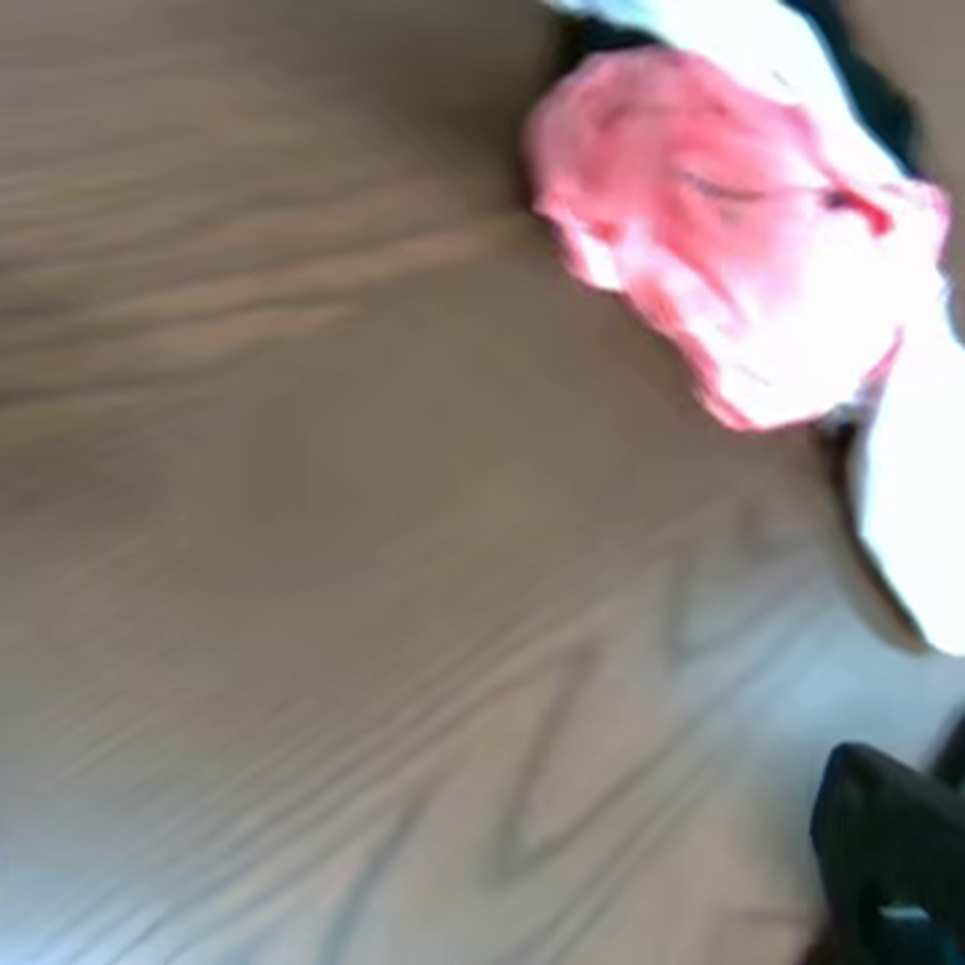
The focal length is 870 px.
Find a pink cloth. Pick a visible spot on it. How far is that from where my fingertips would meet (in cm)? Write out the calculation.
Where the fingertips would meet: pixel (377, 791), depth ≈ 9.5 cm
Pink cloth: pixel (733, 215), depth ≈ 43.3 cm
Ahead = object depth - fingertip depth = 43.3 - 9.5 = 33.8 cm
Right of the fingertips ≈ 17.4 cm
Down from the fingertips ≈ -16.7 cm
Distance = √(ahead² + right² + down²) = √(33.8² + 17.4² + (-16.7)²) = 41.5 cm
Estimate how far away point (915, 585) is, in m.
0.535
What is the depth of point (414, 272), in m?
0.394
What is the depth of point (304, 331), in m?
0.354
